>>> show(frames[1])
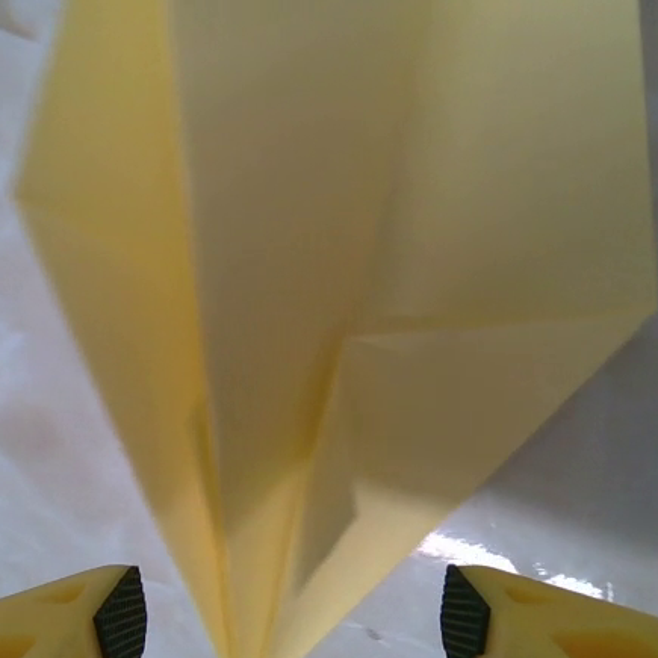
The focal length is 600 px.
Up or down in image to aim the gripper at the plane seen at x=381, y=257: up
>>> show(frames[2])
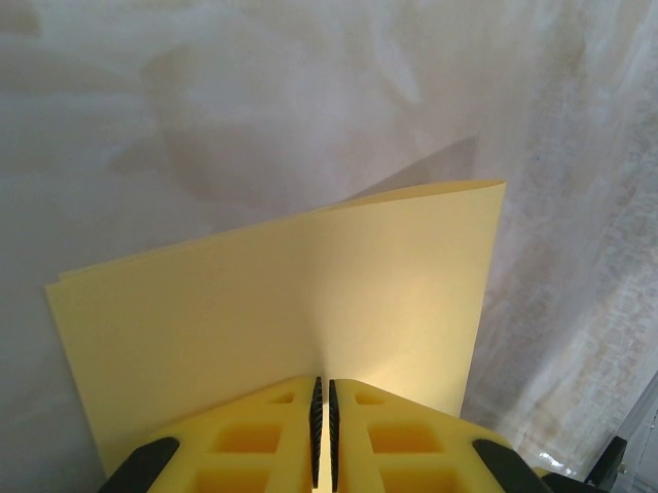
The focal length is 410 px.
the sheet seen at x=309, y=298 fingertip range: 2.6cm
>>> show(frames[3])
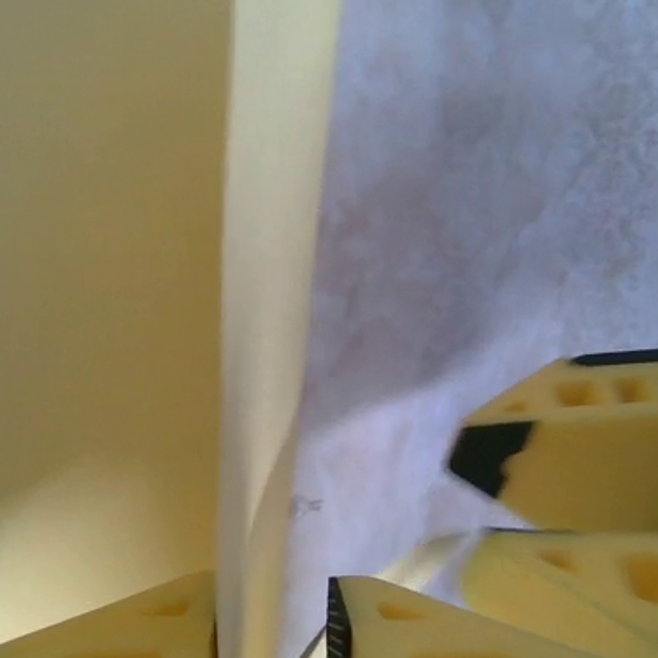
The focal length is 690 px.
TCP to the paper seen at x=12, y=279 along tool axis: 2.7cm
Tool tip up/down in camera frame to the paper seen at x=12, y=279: up
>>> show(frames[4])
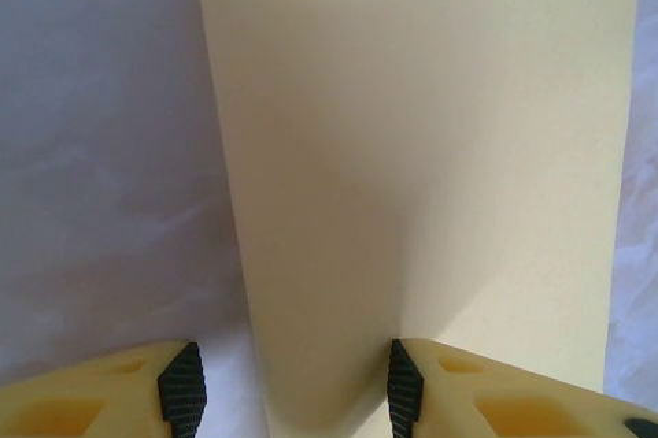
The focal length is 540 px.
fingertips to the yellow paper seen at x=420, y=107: 5.0cm
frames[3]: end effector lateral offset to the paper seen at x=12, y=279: left 4.1cm
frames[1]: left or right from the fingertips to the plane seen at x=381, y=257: right
